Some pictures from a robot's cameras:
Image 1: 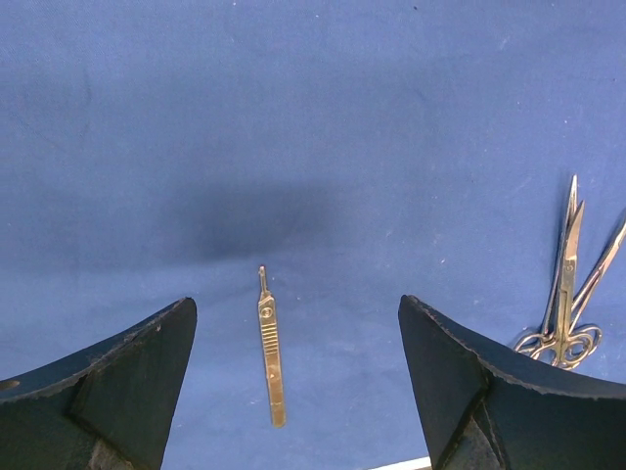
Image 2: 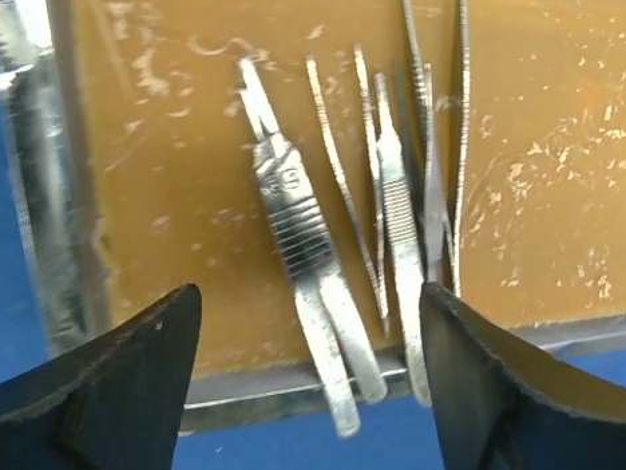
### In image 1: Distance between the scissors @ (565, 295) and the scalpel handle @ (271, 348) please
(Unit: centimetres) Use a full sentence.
Between the scissors @ (565, 295) and the scalpel handle @ (271, 348), the distance is 19.7cm.

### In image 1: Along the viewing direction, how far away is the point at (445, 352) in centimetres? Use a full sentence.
Along the camera's viewing axis, the point at (445, 352) is 9.8cm out.

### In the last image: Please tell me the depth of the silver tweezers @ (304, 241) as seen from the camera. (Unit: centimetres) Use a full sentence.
The range from the camera to the silver tweezers @ (304, 241) is 16.8cm.

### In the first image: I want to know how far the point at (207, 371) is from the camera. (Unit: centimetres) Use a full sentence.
The point at (207, 371) appears at a camera distance of 22.4cm.

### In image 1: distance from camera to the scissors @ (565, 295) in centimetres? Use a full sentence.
The z-distance from the camera to the scissors @ (565, 295) is 25.2cm.

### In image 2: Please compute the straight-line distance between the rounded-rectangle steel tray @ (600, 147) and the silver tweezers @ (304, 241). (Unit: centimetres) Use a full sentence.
distance from the rounded-rectangle steel tray @ (600, 147) to the silver tweezers @ (304, 241) is roughly 11.7cm

